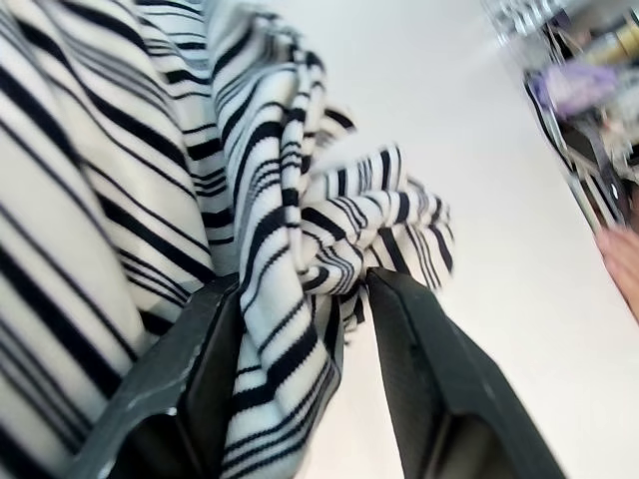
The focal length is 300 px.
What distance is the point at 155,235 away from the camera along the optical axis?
7.9 centimetres

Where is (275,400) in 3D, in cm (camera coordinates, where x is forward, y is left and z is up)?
(6.9, 1.0, -3.3)

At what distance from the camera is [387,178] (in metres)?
0.11

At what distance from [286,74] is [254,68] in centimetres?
1.2

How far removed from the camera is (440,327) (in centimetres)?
6.6

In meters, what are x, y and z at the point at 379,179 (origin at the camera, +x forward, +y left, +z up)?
(0.110, -0.022, 0.028)

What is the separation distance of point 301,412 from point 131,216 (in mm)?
62

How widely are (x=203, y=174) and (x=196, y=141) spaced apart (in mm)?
12

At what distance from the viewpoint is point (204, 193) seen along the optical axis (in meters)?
0.10

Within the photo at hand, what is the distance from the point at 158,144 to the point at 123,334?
0.05m

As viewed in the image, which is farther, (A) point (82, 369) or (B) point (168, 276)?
(B) point (168, 276)

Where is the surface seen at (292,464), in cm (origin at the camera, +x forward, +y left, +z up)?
(6.5, 0.6, -4.5)

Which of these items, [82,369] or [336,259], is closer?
[82,369]

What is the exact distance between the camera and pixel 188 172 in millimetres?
90

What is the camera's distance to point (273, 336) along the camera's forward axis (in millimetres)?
70

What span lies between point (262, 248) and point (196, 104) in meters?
0.06

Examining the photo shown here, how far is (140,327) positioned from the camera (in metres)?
0.07

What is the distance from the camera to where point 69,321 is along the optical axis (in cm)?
6.0

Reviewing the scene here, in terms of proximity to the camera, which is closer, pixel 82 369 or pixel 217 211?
pixel 82 369

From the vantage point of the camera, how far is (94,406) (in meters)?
0.06

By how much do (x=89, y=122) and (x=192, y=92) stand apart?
0.04 metres
